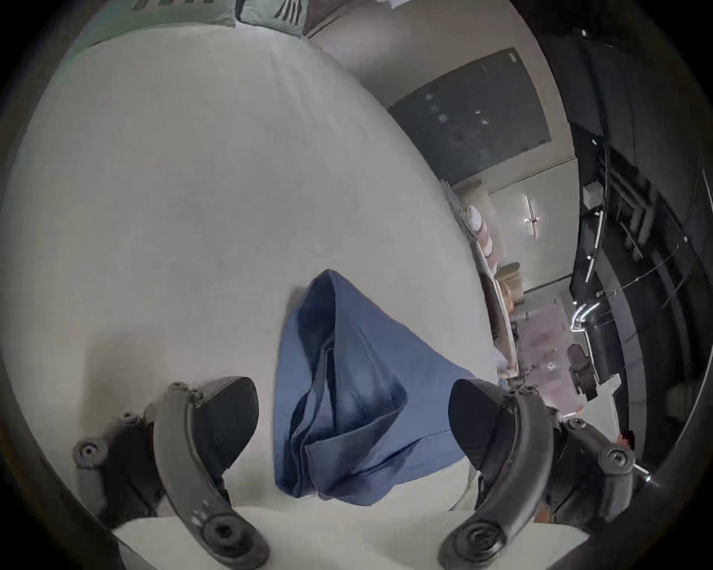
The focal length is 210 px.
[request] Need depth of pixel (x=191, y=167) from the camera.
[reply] ~92 millimetres
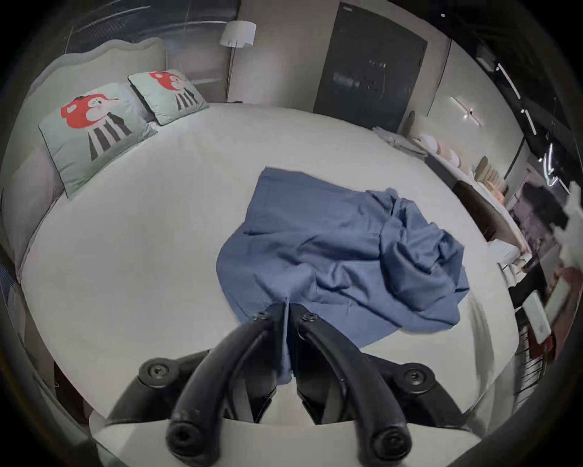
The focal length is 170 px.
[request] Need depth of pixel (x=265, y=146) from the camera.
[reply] ~438 millimetres
